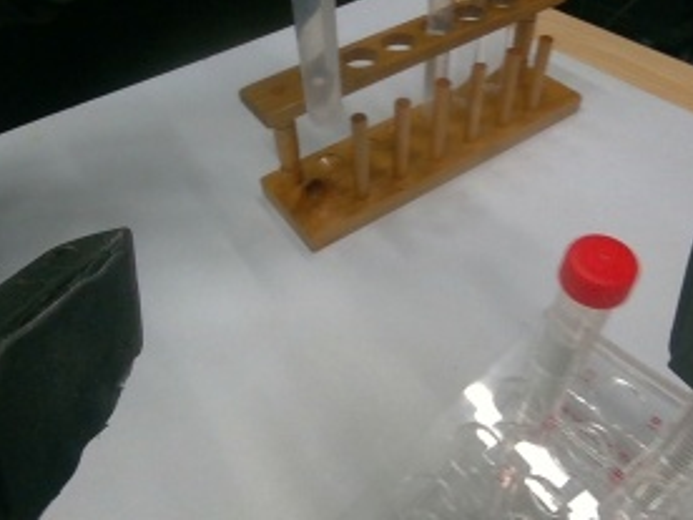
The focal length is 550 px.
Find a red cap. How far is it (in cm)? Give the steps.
Location: (598, 270)
Endpoints: (583, 302), (614, 239)
Apparent size = √((614 - 583)² + (302 - 239)²) = 70 px
True size ≈ 2.1 cm
Distance = focal length · true size / apparent size = 550 · 2.1 / 70 = 16.5 cm
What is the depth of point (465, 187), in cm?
36.9
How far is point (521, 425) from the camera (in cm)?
18.4
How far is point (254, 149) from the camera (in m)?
0.411
